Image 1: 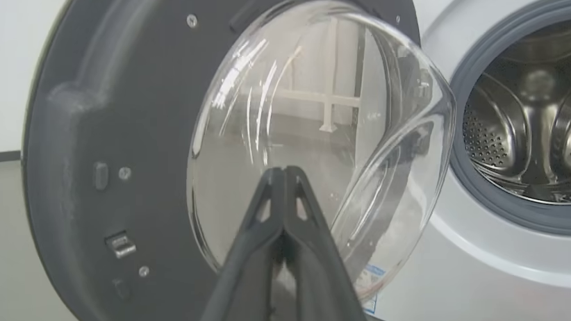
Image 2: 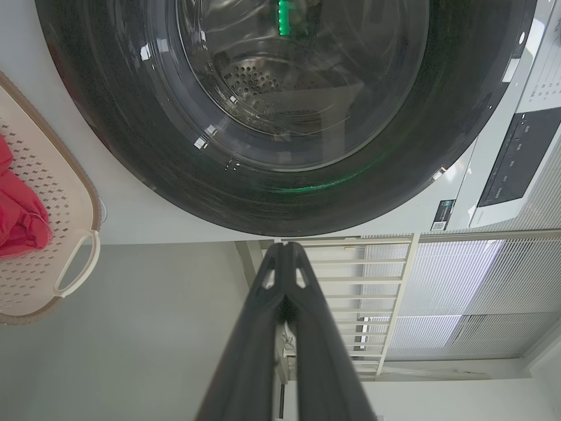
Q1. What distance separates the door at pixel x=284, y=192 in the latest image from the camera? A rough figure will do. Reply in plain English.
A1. In camera coordinates, the door at pixel x=284, y=192 in the latest image has a depth of 39 centimetres.

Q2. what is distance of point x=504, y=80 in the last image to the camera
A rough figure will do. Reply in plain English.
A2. The distance from the camera to point x=504, y=80 in the last image comes out to 28 centimetres.

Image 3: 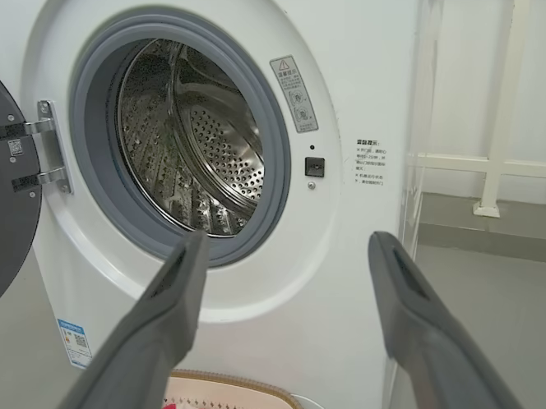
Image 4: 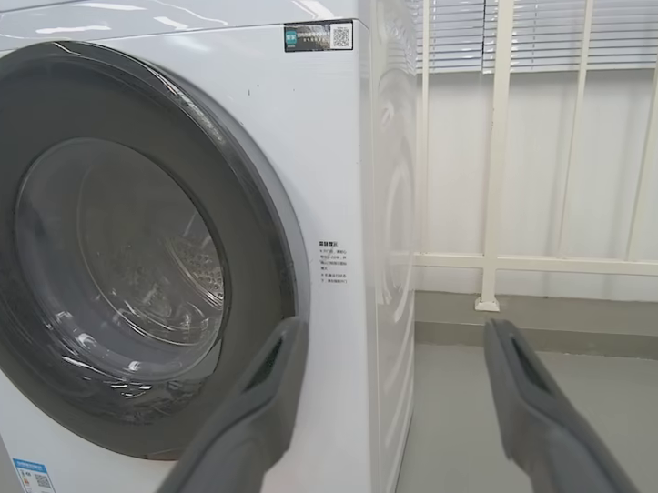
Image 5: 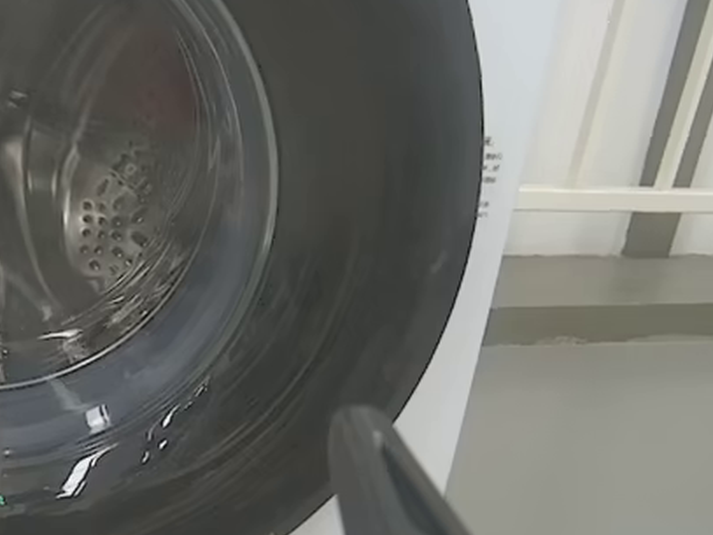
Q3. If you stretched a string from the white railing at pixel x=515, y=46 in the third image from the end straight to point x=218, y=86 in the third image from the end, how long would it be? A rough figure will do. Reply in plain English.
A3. Measured in 3D, the distance from the white railing at pixel x=515, y=46 in the third image from the end to point x=218, y=86 in the third image from the end is 74 centimetres.

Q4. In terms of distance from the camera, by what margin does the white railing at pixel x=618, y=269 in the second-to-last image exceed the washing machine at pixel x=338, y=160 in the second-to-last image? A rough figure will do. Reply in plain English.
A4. With the washing machine at pixel x=338, y=160 in the second-to-last image set to zero depth, the white railing at pixel x=618, y=269 in the second-to-last image sits at 70 centimetres.

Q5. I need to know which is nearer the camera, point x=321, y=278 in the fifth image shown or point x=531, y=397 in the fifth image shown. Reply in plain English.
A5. Comparing point x=321, y=278 in the fifth image shown with point x=531, y=397 in the fifth image shown, the nearer to the camera is point x=321, y=278 in the fifth image shown.

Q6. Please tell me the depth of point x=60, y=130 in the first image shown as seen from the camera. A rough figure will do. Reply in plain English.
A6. The distance from the camera to point x=60, y=130 in the first image shown comes out to 16 centimetres.

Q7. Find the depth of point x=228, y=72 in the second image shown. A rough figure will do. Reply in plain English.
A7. Along the camera's viewing axis, point x=228, y=72 in the second image shown is 36 centimetres out.

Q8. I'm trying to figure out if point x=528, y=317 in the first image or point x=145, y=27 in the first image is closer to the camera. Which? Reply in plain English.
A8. Between point x=528, y=317 in the first image and point x=145, y=27 in the first image, the one closer to the camera is point x=145, y=27 in the first image.

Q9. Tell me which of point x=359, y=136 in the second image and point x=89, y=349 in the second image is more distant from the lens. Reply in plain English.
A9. Between point x=359, y=136 in the second image and point x=89, y=349 in the second image, the object deeper in the scene is point x=89, y=349 in the second image.

